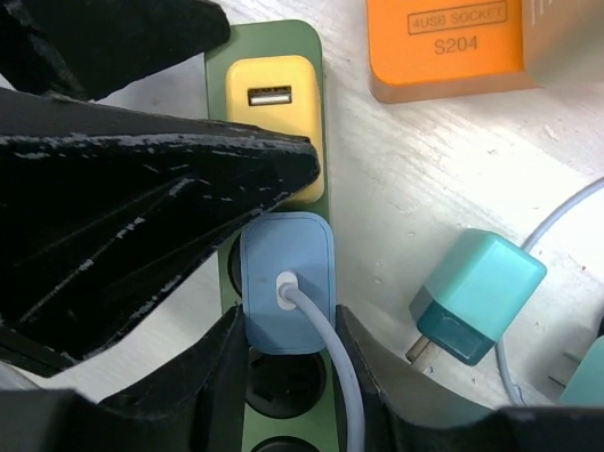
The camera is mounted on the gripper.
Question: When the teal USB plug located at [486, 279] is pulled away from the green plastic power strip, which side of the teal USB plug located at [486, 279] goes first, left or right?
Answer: right

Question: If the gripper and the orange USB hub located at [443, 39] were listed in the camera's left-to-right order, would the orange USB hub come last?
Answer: yes

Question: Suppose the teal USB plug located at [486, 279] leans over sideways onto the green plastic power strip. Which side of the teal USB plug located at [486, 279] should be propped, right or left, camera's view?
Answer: left

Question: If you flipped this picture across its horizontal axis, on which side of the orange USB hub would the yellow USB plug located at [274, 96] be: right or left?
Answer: left

